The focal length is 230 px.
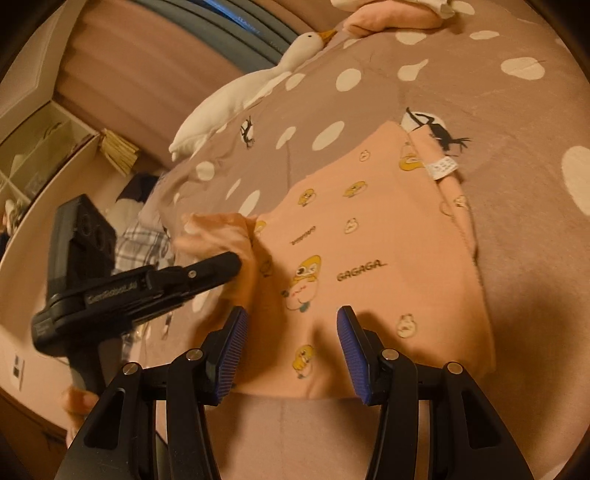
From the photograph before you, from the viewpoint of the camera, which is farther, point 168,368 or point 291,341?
point 291,341

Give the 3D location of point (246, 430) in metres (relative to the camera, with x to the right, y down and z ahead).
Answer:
(-0.041, 0.155, 0.151)

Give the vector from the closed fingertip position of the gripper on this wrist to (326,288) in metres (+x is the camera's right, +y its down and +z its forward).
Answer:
(0.022, -0.012, 0.031)

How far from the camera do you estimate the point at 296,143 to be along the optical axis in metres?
0.412

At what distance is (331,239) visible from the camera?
0.180 metres

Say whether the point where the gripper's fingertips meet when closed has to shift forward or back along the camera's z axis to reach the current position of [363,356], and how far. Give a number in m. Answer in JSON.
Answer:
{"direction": "back", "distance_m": 0.051}

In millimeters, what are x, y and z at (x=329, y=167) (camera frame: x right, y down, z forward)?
(40, -97, 244)

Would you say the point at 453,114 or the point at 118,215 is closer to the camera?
the point at 453,114

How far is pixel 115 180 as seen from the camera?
1.341 meters

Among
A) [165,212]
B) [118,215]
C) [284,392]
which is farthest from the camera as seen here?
[118,215]

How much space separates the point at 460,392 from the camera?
0.050 metres

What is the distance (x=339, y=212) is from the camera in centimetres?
18.8

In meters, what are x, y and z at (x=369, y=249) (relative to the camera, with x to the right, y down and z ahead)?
(0.050, -0.002, 0.144)

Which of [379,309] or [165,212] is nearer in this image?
[379,309]

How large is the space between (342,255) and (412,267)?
5.6 centimetres

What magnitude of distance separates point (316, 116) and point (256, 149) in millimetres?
211

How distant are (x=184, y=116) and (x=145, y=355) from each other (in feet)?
4.731

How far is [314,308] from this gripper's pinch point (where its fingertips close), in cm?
3.5

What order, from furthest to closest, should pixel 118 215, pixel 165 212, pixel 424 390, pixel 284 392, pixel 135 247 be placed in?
1. pixel 118 215
2. pixel 135 247
3. pixel 165 212
4. pixel 284 392
5. pixel 424 390

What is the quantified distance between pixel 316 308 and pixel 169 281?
101 mm

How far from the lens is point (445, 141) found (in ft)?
0.490

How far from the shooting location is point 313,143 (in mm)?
354

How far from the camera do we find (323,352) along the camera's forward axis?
14.0 cm

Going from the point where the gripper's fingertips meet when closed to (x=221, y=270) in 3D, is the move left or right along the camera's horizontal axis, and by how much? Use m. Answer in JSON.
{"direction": "left", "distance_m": 0.053}

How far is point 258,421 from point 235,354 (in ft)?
0.369

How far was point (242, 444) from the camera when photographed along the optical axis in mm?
144

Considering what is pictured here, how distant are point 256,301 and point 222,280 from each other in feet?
0.236
